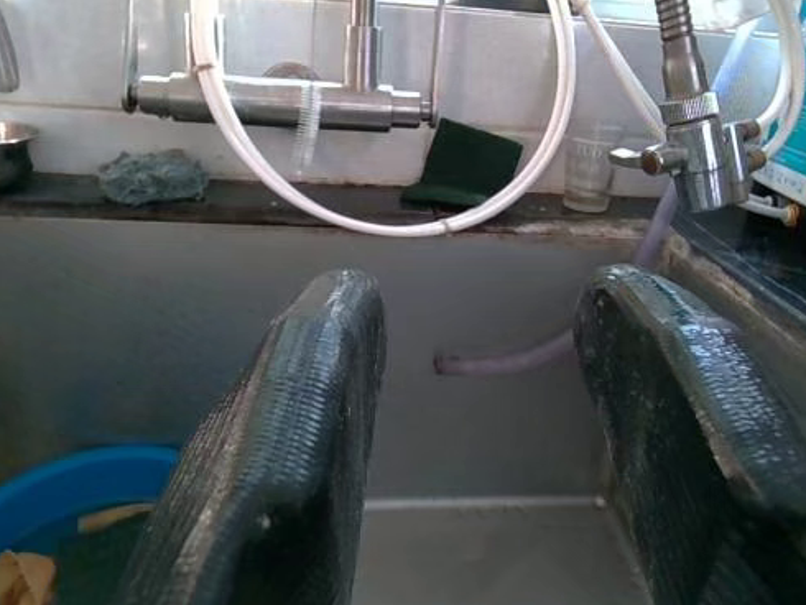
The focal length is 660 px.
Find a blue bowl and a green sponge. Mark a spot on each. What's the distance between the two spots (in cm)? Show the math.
Blue bowl: at (28, 513), depth ~ 40.4 cm
Green sponge: at (471, 163), depth ~ 45.7 cm
Difference in the image plane ~ 35.4 cm
Depth difference = 45.7 - 40.4 = 5.3 cm
Distance = sqrt(difference in the image plane**2 + depth difference**2) = sqrt(35.4**2 + 5.3**2) = 35.8 cm
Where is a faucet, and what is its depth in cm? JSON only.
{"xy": [361, 102], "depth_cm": 40.2}
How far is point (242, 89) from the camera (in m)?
0.393
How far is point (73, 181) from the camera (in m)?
0.419
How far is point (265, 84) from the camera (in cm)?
39.4
